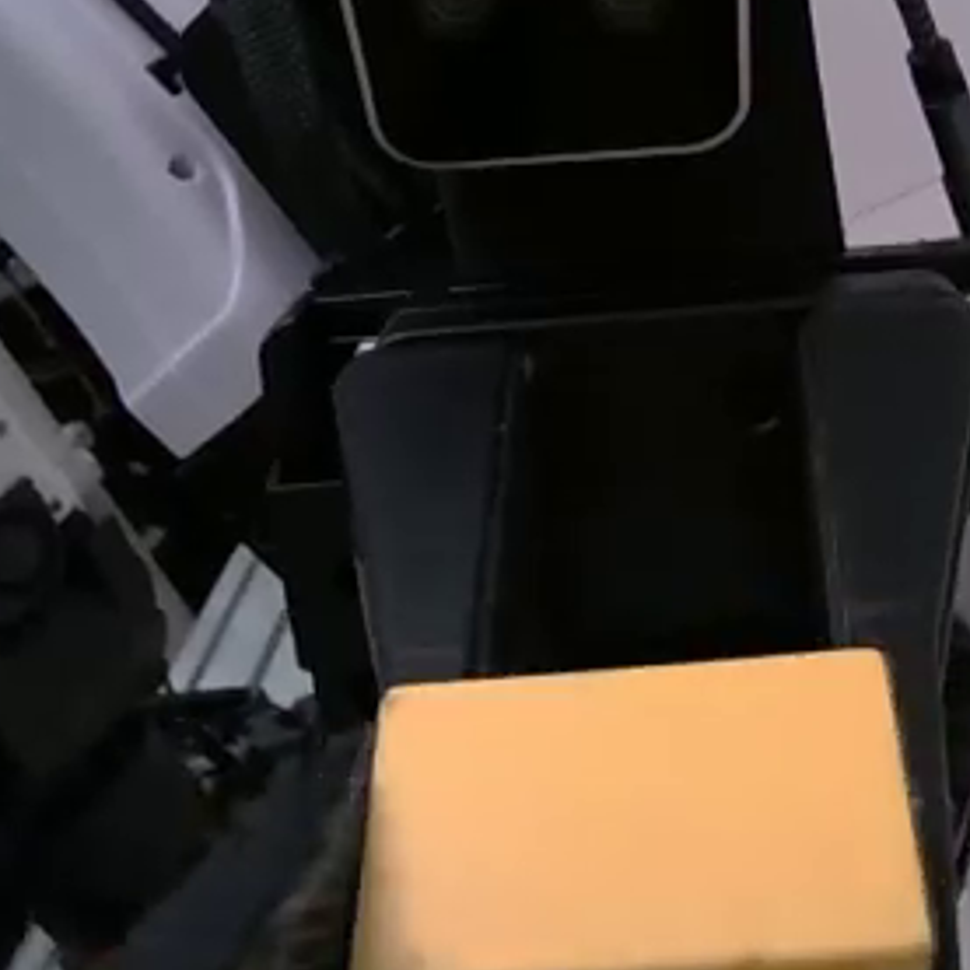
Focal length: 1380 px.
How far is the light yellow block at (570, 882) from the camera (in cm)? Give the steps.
Real size ≈ 3.2 cm
Endpoints: (362, 882), (919, 882)
Size in the image = 919 - 362 = 557 px
Distance = focal length × real size / size in the image = 1380 × 3.2 / 557 = 7.9 cm
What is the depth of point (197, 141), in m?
0.27
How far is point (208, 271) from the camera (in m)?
0.27
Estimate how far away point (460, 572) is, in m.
0.13
